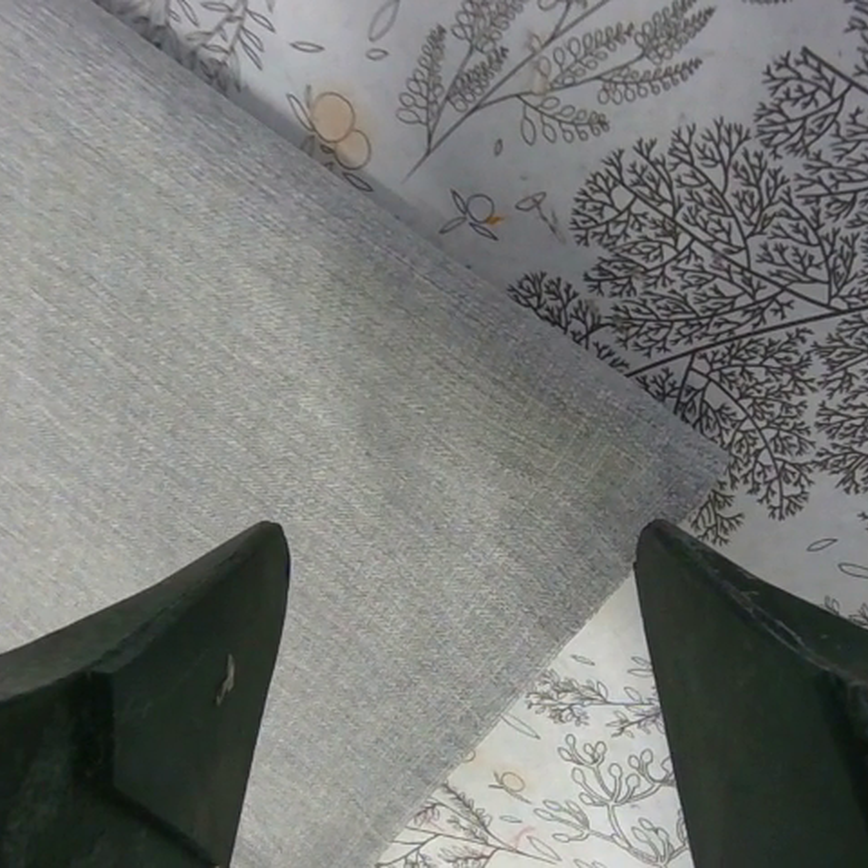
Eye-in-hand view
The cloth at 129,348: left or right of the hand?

left

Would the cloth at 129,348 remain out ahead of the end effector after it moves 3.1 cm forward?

yes

